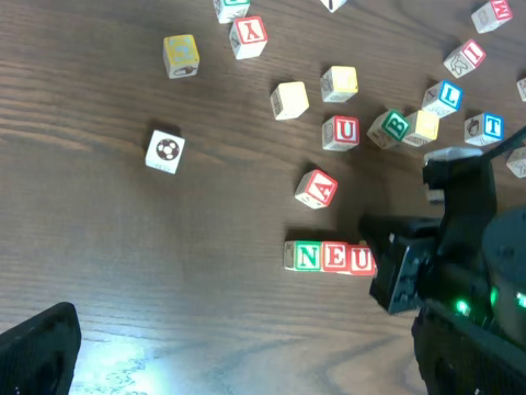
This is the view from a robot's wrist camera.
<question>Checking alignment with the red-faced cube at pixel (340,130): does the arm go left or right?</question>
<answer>Right.</answer>
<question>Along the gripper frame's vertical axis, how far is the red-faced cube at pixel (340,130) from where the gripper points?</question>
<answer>Down by 32 millimetres.</answer>
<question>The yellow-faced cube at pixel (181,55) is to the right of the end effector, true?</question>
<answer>No.</answer>
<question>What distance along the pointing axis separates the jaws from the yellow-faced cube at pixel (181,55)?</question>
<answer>311 millimetres.</answer>
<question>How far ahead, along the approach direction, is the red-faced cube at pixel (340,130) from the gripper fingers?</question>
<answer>311 millimetres.</answer>
